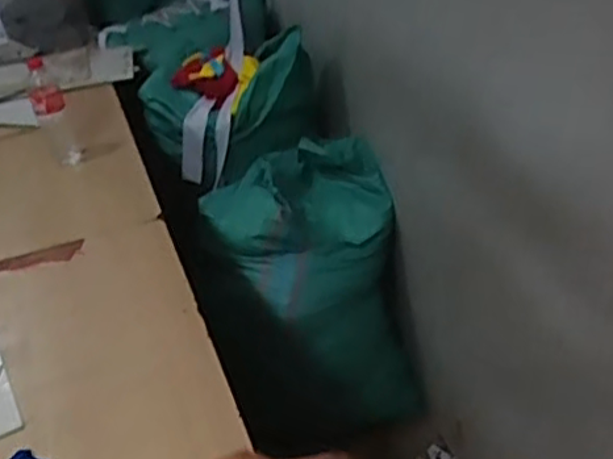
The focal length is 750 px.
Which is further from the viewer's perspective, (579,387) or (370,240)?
(370,240)

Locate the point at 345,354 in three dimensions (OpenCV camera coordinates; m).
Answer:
(0.096, 0.309, 1.846)

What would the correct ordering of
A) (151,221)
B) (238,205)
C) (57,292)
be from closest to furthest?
1. (57,292)
2. (151,221)
3. (238,205)

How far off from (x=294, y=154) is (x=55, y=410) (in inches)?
40.05

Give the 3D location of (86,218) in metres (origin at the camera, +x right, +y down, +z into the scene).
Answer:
(-0.410, -0.019, 1.415)

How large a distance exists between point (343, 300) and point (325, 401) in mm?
255

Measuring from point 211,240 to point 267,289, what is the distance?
0.177 m

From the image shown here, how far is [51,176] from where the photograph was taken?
1623 millimetres

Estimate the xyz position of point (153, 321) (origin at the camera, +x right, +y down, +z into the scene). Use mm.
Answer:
(-231, 139, 1137)

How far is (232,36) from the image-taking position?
229.8 cm

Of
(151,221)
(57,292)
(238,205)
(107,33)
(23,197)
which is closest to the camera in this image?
(57,292)

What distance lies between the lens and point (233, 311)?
5.752ft

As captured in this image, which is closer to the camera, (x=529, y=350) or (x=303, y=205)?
(x=529, y=350)

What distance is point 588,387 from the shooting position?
1.197 metres

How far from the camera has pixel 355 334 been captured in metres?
1.850

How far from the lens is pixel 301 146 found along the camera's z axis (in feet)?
6.153

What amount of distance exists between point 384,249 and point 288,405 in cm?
45.2

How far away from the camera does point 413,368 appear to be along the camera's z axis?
191.3 centimetres

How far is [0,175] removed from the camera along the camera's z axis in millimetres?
1671

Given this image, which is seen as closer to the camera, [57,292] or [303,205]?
[57,292]

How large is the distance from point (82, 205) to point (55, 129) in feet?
1.120

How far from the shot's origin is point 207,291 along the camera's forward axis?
1.751 meters

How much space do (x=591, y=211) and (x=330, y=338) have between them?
0.944m
